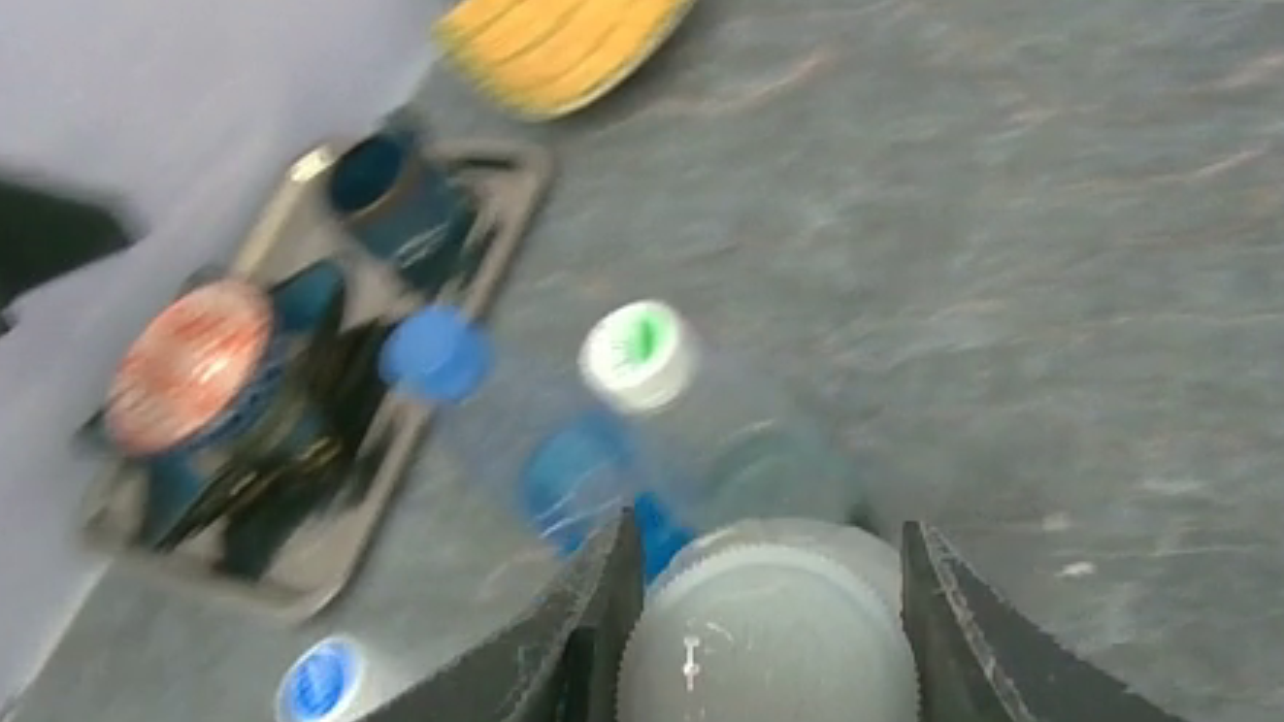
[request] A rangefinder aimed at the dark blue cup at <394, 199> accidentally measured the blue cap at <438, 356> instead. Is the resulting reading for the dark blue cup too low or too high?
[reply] Too low.
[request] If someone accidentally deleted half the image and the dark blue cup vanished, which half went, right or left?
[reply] Left.
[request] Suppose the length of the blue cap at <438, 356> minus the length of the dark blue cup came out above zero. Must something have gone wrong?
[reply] Yes.
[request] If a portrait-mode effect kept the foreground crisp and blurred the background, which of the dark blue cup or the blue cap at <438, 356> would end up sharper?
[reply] The blue cap.
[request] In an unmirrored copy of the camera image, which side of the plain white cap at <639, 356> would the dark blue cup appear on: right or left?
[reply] Left.
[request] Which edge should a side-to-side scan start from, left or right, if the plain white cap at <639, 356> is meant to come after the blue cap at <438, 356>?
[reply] Left.
